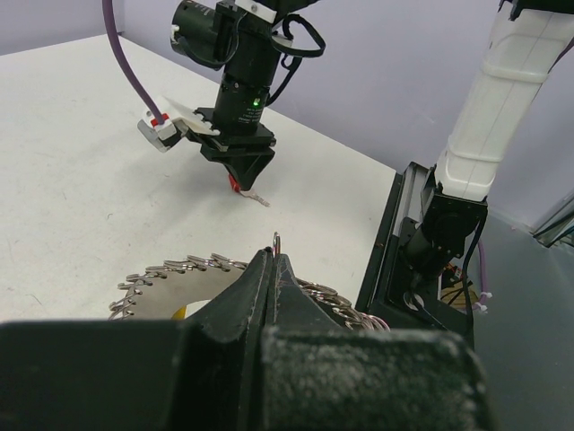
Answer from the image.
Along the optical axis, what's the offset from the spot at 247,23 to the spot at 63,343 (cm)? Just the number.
-31.1
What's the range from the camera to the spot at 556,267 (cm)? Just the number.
64.3
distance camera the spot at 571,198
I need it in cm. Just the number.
64.7
